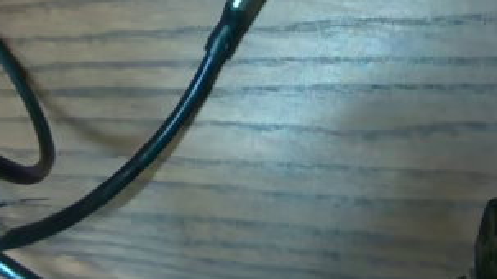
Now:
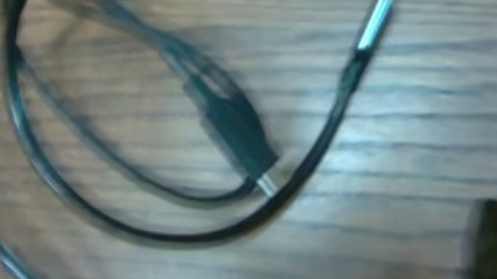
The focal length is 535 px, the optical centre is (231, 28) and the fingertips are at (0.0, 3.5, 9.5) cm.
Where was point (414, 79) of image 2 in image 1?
out of view
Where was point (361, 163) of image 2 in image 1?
[315, 47]
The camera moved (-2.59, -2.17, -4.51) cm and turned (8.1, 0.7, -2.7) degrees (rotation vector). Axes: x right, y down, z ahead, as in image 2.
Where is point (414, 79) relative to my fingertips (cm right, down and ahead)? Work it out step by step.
Match in image 1: out of view, so can't triangulate
Estimated depth ≈ 20.0 cm
Right of the camera = (x - centre x) × depth / focal length = (414 - 231) × 20.0 / 535 = 6.8 cm
Down from the camera = (y - centre y) × depth / focal length = (79 - 28) × 20.0 / 535 = 1.9 cm
From the fingertips = (right, down, depth) - fingertips = (6.8, 1.9, 20.0) - (0.0, 3.5, 9.5) = (6.8, -1.6, 10.5) cm
If I closed now, would that point be between the fingertips? no
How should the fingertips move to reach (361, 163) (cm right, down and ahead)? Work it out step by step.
Match in image 1: (315, 47)
Lens distortion: small
With the camera's turn undone = (315, 47) rotated by (-8.1, -0.7, 2.7) degrees = (307, 127)
Disparity in x = 307 - 361 = -54 px
Pixels from centre = 307 - 231 = 76 px
Depth = (focal length × move right - pixels from centre × move ahead) / disparity = (535 × (-2.59) - 76 × (-4.51)) / (-54) = (-1385.65 - (-342.76)) / (-54) = -1042.89 / (-54) = 19.3 cm
Right of the camera = (x - centre x) × depth / focal length = (361 - 231) × 19.3 / 535 = 4.7 cm
Down from the camera = (y - centre y) × depth / focal length = (163 - 28) × 19.3 / 535 = 4.9 cm
From the fingertips = (right, down, depth) - fingertips = (4.7, 4.9, 19.3) - (0.0, 3.5, 9.5) = (4.7, 1.4, 9.8) cm
If I closed now, would that point be between the fingertips? no
